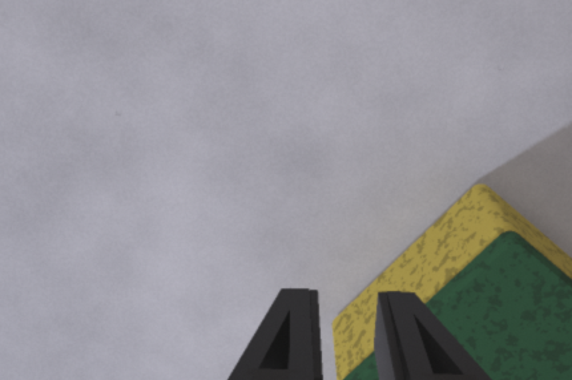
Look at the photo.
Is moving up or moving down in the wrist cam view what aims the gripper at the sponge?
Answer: Down, in its own frame.
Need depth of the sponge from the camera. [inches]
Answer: Looks like 7.1 inches.
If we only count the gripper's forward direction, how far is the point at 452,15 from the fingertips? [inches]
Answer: About 3.9 inches along the axis.
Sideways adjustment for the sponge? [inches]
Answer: 2.0 inches to the right to line up with the sponge.
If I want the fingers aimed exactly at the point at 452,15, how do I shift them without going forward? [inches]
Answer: I'd say 1.4 inches to the right and 1.1 inches up.
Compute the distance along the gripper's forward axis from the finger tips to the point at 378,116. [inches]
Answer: The point at 378,116: 3.9 inches.
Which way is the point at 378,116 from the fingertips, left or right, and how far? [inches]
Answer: It comes to 0.7 inches to the right.
